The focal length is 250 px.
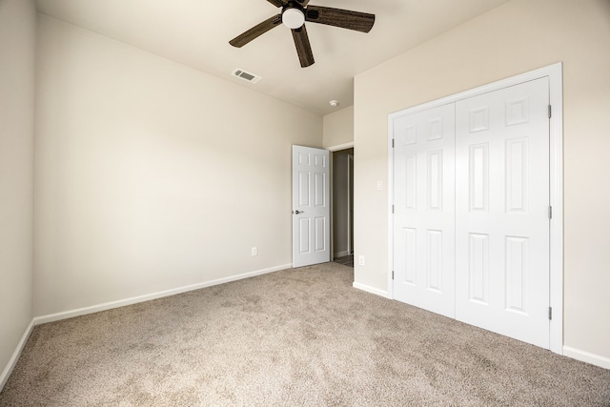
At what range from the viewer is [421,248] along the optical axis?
102 inches

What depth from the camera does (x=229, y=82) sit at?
11.3 feet

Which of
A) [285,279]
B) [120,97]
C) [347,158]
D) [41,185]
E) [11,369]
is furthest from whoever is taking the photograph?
[347,158]

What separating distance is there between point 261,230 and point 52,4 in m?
3.07

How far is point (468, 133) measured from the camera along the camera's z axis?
224 centimetres

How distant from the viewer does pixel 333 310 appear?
251cm

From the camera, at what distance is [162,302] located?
270 cm

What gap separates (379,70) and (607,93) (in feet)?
6.29

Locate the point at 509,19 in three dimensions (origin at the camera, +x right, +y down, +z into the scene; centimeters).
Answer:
(165, -149, 200)

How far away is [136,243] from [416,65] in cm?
354

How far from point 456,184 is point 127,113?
340 cm

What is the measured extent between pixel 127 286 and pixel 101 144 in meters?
1.49

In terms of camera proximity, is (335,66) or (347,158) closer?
(335,66)

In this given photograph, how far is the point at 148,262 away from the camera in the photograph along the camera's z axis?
2762mm

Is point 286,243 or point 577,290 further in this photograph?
point 286,243

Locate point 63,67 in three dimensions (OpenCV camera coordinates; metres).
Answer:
(-2.24, -1.26, 2.30)

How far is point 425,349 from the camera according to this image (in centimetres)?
183

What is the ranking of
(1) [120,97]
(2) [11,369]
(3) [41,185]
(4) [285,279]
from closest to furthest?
(2) [11,369]
(3) [41,185]
(1) [120,97]
(4) [285,279]

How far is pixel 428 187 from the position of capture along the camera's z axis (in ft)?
8.27

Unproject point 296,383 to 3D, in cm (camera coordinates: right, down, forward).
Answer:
(-5, 108, 148)

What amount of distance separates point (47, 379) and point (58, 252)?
1200 millimetres

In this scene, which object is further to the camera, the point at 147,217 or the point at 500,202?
the point at 147,217

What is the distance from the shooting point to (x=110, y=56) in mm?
2533
